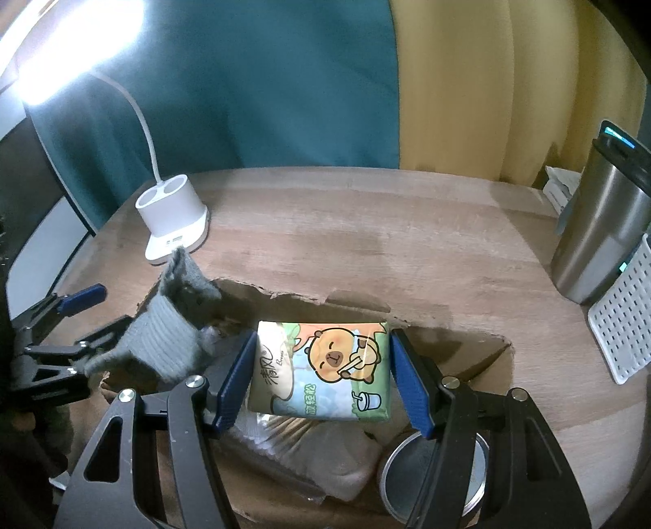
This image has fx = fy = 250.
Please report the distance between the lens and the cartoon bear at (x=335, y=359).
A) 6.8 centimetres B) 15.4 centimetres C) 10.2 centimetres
C

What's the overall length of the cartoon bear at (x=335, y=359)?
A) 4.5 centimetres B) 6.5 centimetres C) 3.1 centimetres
C

